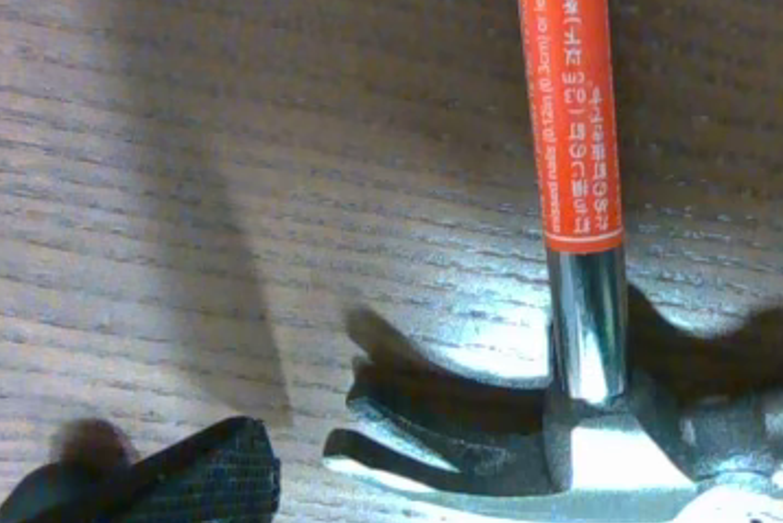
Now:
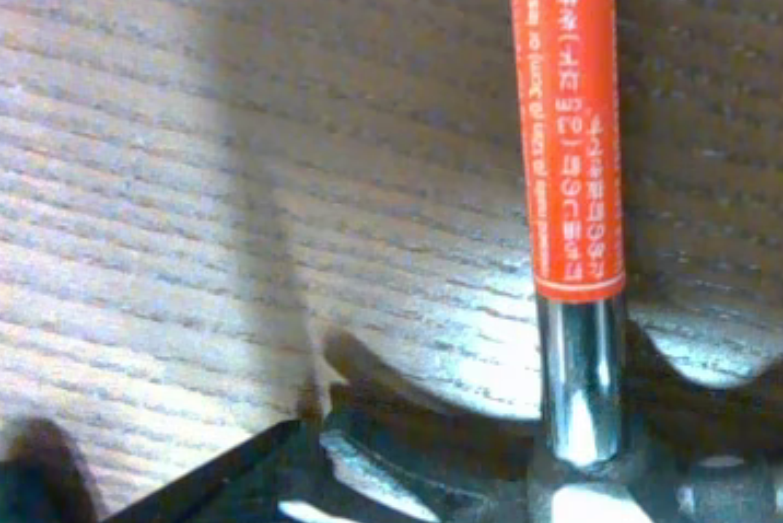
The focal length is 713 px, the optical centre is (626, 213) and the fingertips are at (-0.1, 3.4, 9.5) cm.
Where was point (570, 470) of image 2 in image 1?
[585, 407]
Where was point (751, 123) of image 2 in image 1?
[739, 91]
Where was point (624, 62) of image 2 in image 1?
[620, 40]
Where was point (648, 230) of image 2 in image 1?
[652, 190]
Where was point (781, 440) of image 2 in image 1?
[765, 374]
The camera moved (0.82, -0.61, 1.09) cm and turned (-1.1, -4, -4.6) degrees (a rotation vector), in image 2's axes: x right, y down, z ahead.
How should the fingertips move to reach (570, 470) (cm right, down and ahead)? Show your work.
Same point in image 1: (585, 407)
Lens distortion: small
Without the rotation = (585, 407) rotated by (1.1, 4, 4.6) degrees = (620, 390)
Shift in y = 390 − 470 = -80 px
Pixels from centre = 390 − 213 = 177 px
Depth = (focal length × move down − pixels from centre × move ahead) ÷ shift = (713 × (-0.61) − 177 × 1.09) ÷ (-80) = (-434.93 − 192.93) ÷ (-80) = -627.86 ÷ (-80) = 7.8 cm
Right of the camera = (x − centre x) × depth ÷ focal length = (570 − 626) × 7.8 ÷ 713 = -0.6 cm
Down from the camera = (y − centre y) × depth ÷ focal length = (470 − 213) × 7.8 ÷ 713 = 2.8 cm
Offset = (right, down, depth) − fingertips = (-0.6, 2.8, 7.8) − (-0.1, 3.4, 9.5) = (-0.5, -0.6, -1.7) cm
If I closed now, would that point be between the fingertips? maybe
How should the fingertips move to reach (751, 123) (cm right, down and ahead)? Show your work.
Same point in image 1: (739, 91)
Lens distortion: small
Without the rotation = (739, 91) rotated by (1.1, 4, 4.6) degrees = (801, 87)
Shift in x = 801 − 751 = 50 px
Pixels from centre = 801 − 626 = 175 px
Depth = (focal length × move right − pixels from centre × move ahead) ÷ shift = (713 × 0.82 − 175 × 1.09) ÷ 50 = (584.66 − 190.75) ÷ 50 = 393.91 ÷ 50 = 7.9 cm
Right of the camera = (x − centre x) × depth ÷ focal length = (751 − 626) × 7.9 ÷ 713 = 1.4 cm
Down from the camera = (y − centre y) × depth ÷ focal length = (123 − 213) × 7.9 ÷ 713 = -1.0 cm
Offset = (right, down, depth) − fingertips = (1.4, -1.0, 7.9) − (-0.1, 3.4, 9.5) = (1.5, -4.4, -1.6) cm
If I closed now, would that point be between the fingertips? no
